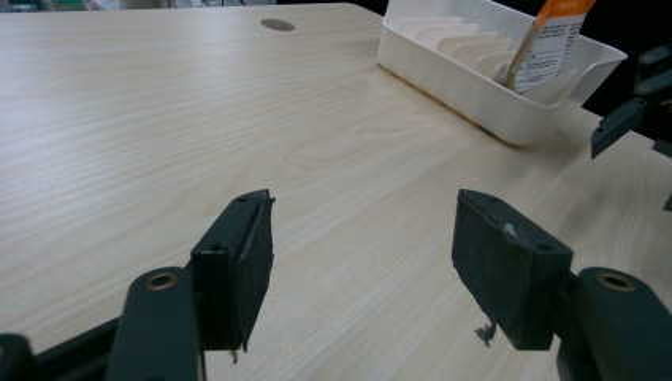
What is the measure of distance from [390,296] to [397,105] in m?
0.24

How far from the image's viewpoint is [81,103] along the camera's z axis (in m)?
0.26

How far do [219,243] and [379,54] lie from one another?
40.9 cm

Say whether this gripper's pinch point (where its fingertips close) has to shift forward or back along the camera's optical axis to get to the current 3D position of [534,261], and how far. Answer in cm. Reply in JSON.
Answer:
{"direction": "back", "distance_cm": 4.7}

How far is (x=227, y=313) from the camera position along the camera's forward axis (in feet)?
0.23

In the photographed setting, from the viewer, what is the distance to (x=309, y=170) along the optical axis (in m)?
0.26

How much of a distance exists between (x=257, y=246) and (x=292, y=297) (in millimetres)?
104

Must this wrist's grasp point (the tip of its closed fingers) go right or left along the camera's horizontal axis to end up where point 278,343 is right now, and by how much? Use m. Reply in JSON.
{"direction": "left", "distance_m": 0.036}

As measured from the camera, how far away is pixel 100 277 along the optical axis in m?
0.17

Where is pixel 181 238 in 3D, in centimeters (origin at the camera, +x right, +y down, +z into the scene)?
(-8.6, 2.7, 19.1)

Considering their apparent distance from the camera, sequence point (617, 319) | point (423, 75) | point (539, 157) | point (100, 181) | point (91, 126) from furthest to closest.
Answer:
point (423, 75) → point (539, 157) → point (91, 126) → point (100, 181) → point (617, 319)

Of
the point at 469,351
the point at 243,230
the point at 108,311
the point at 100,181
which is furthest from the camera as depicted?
the point at 100,181

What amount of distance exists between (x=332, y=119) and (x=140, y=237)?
0.19 m

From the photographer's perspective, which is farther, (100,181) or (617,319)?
(100,181)

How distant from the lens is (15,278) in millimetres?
157

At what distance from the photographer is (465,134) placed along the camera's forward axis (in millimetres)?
353

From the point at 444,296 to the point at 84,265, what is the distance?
19.0cm

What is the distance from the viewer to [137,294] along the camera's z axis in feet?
0.20

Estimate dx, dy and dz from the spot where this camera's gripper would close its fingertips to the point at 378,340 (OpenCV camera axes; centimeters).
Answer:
(1.1, 6.6, 5.6)

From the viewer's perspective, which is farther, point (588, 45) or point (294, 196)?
point (588, 45)

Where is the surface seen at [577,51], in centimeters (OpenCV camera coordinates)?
(26.5, -15.3, 37.5)

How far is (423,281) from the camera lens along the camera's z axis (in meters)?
0.20

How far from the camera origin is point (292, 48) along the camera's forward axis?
0.44 metres

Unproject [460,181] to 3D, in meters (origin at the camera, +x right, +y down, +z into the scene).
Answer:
(0.103, -0.008, 0.286)

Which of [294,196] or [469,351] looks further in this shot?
[294,196]

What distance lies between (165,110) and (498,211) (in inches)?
10.83

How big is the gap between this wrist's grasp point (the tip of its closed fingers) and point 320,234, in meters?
0.10
